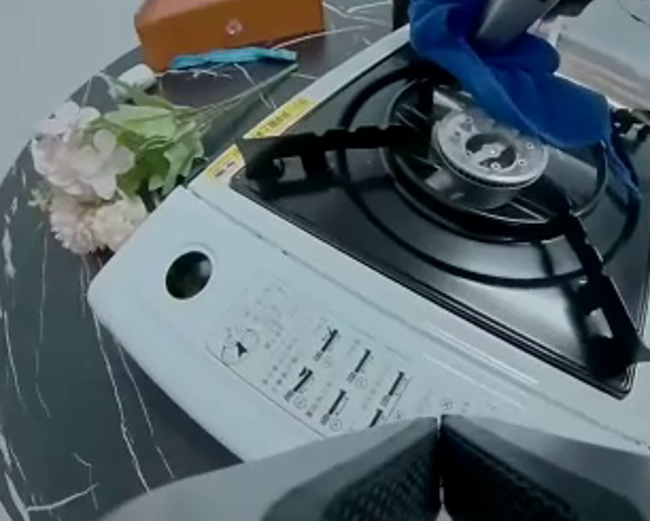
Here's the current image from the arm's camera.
The distance from the camera to the cloth seen at (502, 73) comes out to 17 centimeters.
The straight-line distance between the cloth seen at (502, 73) and the round burner seen at (481, 149) is 6 centimeters.
The range from the camera to the round burner seen at (481, 149) is 17 centimeters.
Between the spot at (459, 211) and the spot at (476, 56), the greater distance from the camera belongs to the spot at (476, 56).
Measured from the camera, the spot at (629, 279) is 11 centimeters away.
Seen from the camera, the spot at (321, 430) lies at a depth of 11 centimeters.
The spot at (262, 368) appears at a camera distance of 12 centimeters.
